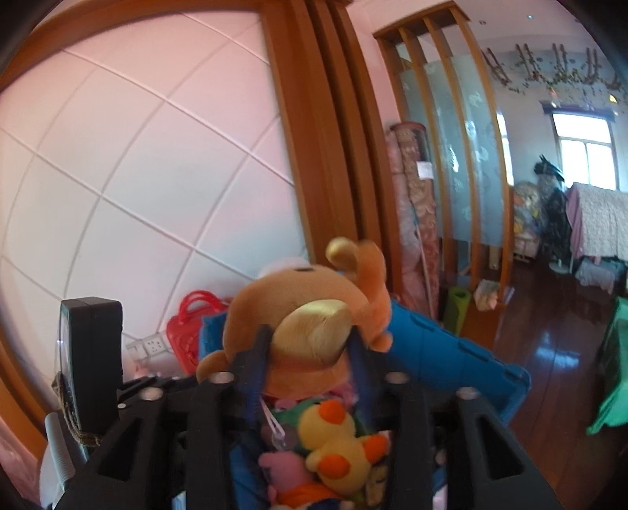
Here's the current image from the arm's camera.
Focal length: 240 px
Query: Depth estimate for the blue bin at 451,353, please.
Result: Looks like 34 centimeters.
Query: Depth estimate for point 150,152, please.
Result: Looks like 66 centimeters.
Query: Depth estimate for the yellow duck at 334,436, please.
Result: Looks like 29 centimeters.
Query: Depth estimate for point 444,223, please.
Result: Looks like 135 centimeters.
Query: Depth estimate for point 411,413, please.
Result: Looks like 6 centimeters.
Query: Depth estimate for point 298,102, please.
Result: Looks like 80 centimeters.
